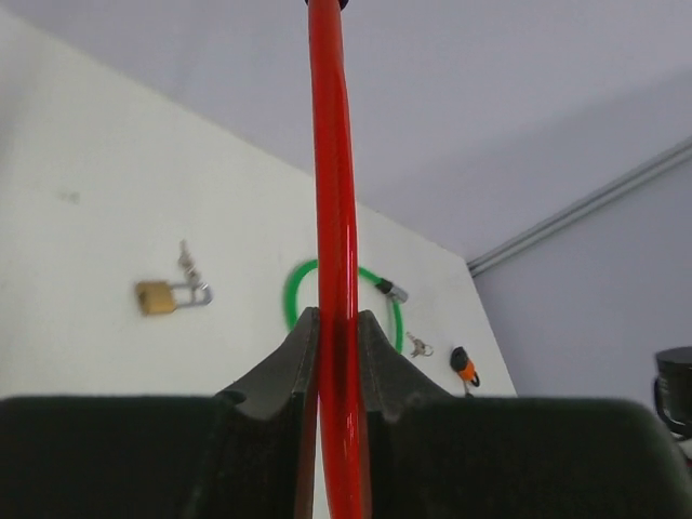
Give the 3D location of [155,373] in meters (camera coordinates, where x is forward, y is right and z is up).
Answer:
(0.344, -0.160, -0.089)

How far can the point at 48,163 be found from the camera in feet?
1.204

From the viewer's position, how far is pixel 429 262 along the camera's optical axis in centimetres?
85.9

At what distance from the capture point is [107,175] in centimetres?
40.5

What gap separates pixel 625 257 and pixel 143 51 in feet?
2.929

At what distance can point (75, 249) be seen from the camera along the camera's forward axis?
13.69 inches

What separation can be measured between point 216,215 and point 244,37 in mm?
207

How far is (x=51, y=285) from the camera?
1.048 feet

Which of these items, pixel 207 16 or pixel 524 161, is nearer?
pixel 207 16

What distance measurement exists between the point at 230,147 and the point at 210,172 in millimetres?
71

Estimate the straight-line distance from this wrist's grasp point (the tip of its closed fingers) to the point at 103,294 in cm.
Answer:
28.1

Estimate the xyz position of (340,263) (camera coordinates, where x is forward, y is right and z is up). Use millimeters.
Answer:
(130, -3, 1)

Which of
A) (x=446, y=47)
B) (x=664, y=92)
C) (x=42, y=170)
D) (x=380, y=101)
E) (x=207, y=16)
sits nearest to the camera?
(x=42, y=170)

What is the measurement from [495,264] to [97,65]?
873 mm

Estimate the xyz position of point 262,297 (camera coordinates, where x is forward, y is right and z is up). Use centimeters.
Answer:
(47.4, -9.8, -3.6)

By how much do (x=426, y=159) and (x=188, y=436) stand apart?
0.713 meters

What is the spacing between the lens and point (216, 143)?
55.2 cm

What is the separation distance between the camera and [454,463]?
0.104 ft

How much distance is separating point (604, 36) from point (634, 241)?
1.422 ft

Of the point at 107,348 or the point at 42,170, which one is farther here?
the point at 42,170

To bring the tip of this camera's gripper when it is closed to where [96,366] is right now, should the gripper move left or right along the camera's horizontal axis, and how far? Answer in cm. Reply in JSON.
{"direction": "left", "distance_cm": 18.7}

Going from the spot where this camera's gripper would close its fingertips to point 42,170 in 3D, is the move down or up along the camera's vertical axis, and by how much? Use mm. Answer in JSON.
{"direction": "up", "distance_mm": 101}

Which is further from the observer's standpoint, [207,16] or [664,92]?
[664,92]

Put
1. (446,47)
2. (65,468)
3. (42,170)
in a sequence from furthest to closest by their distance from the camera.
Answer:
(446,47) → (42,170) → (65,468)

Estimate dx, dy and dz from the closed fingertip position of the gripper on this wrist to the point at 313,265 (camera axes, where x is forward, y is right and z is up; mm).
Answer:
(407, -44, 19)

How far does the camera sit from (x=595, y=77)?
0.619m

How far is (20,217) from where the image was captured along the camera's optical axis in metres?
0.328
